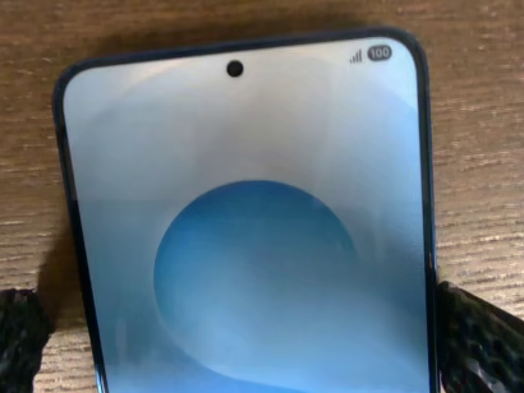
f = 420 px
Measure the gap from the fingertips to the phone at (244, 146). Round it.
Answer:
approximately 4 cm
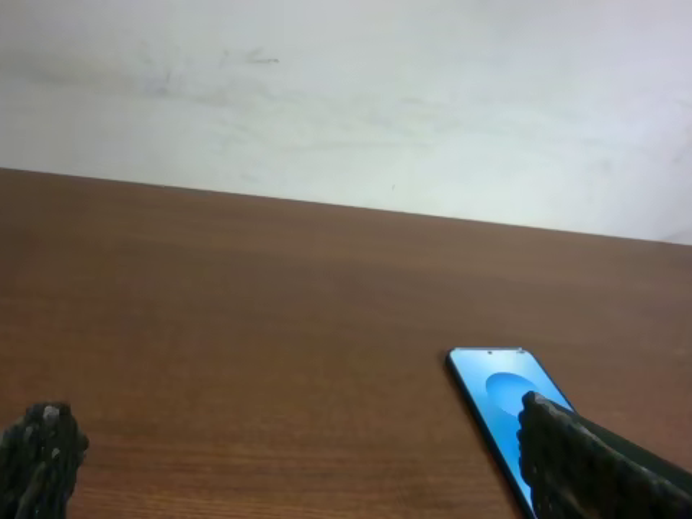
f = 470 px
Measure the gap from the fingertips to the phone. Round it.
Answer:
approximately 31 cm
